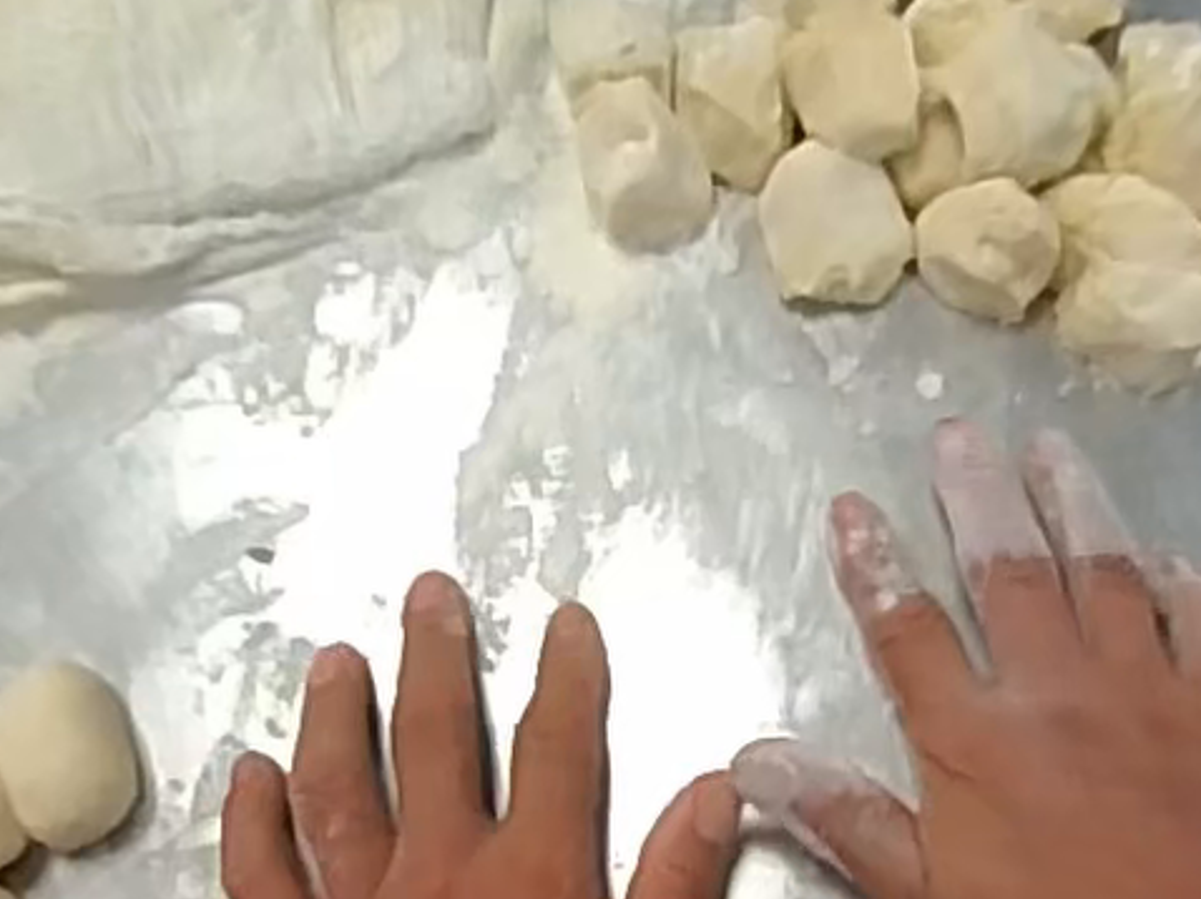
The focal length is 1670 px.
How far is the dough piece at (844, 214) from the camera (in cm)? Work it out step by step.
Endpoints: (812, 140), (812, 310)
True size ~ 5.1 cm
Size in pixels = 310 - 140 = 170 px
Depth = focal length * true size / size in pixels = 1670 * 5.1 / 170 = 50.1 cm
